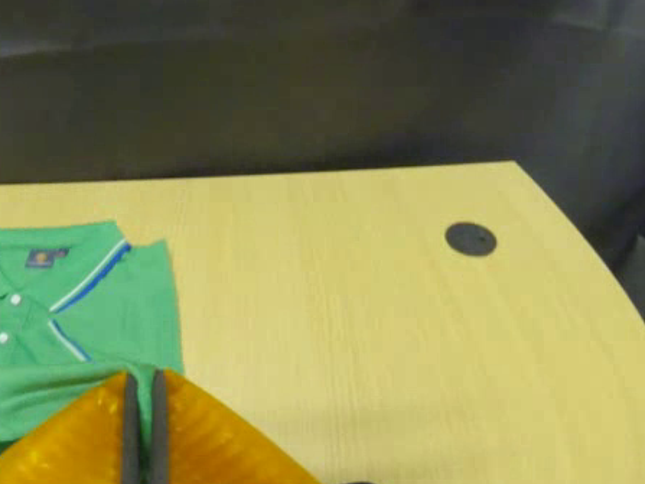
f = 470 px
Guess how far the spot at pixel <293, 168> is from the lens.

21.1 inches

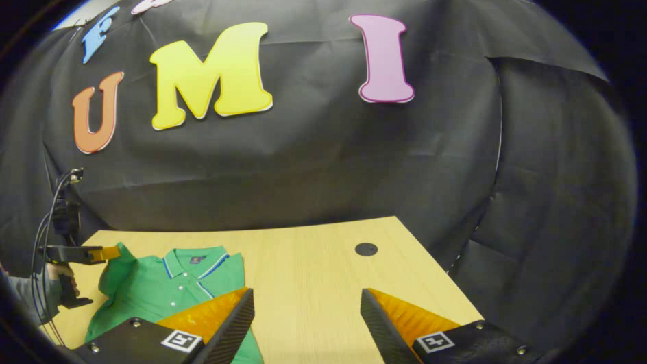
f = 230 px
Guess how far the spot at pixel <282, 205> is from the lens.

23.2 inches

